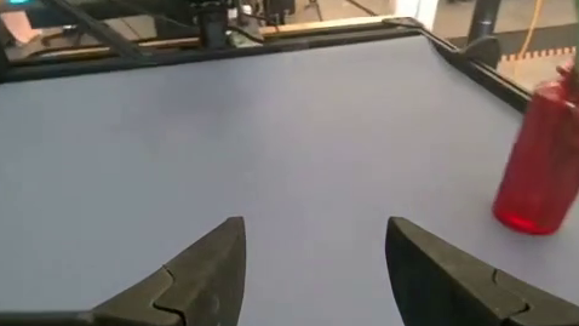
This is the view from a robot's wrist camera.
- How far are you from the red vase at column 554, row 158? Measure from the fingertips. Tell me briefly.
- The gap is 25.0 cm.
